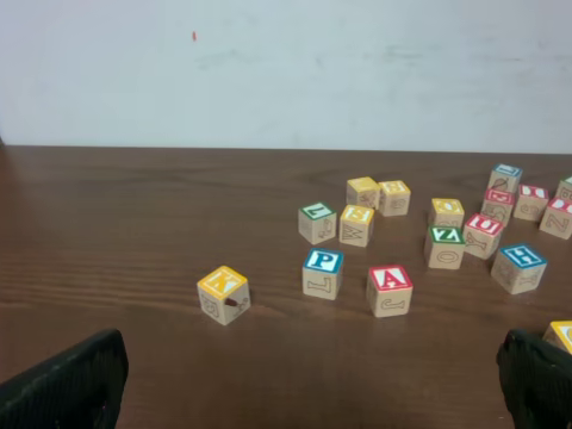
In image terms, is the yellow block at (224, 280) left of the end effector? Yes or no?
Yes.

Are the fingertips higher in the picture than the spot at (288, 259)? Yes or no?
No.

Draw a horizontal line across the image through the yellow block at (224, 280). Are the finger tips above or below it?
Below.

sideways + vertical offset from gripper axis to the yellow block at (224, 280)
6.9 cm to the left, 11.5 cm down.

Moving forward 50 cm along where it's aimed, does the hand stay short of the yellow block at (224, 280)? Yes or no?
No.

